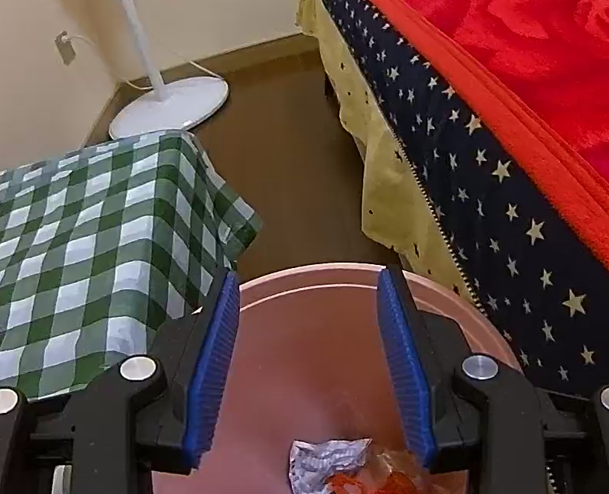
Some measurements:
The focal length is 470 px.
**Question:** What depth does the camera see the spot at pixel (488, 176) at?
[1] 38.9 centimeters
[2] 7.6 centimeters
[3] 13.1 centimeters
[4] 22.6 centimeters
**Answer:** [4]

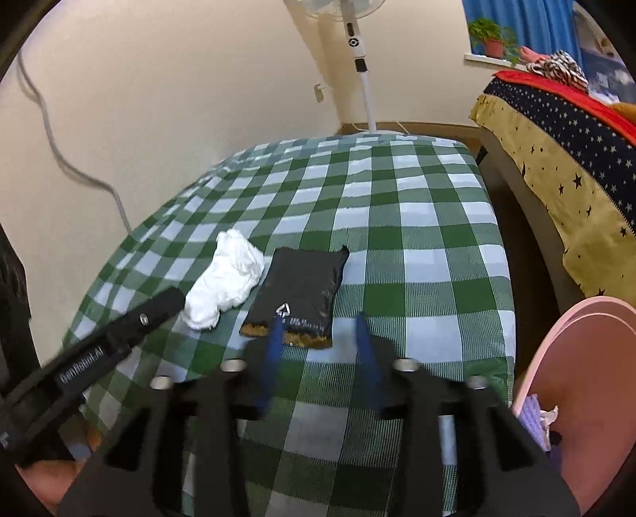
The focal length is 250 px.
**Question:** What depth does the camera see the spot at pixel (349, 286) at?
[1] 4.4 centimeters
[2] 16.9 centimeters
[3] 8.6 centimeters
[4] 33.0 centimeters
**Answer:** [2]

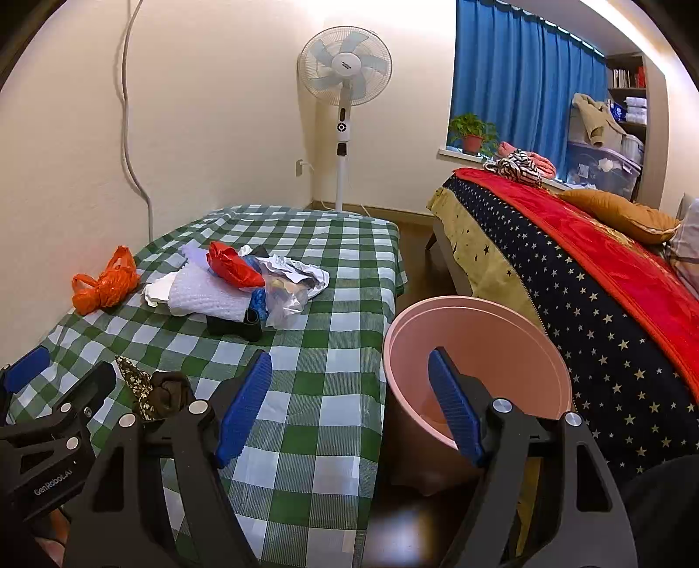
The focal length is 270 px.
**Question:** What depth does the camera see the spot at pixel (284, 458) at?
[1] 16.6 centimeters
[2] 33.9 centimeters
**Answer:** [1]

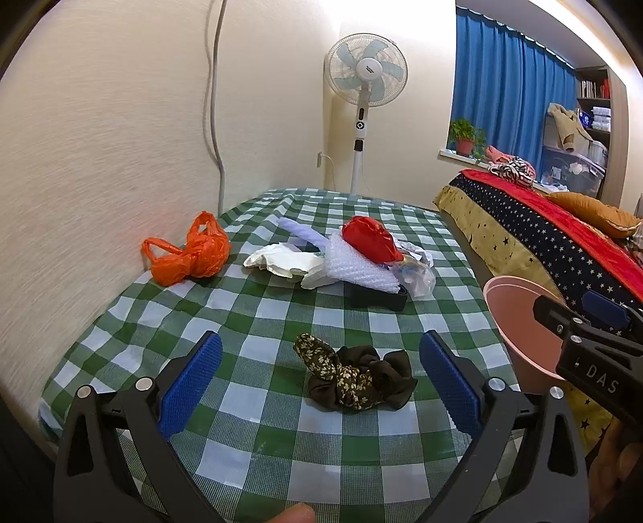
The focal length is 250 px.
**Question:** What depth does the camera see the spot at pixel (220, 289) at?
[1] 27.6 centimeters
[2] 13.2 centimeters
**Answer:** [1]

